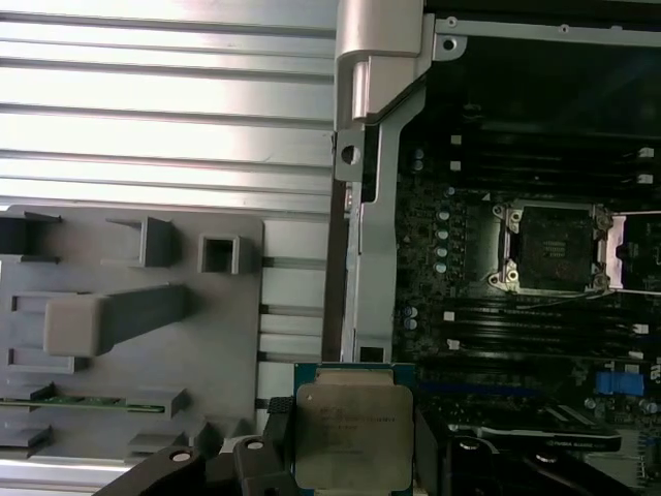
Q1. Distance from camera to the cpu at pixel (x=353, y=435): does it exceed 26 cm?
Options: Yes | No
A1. No

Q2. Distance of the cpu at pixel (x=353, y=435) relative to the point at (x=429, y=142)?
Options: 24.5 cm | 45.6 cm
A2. 24.5 cm

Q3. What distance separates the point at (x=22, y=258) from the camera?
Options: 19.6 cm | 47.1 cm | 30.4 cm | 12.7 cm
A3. 30.4 cm

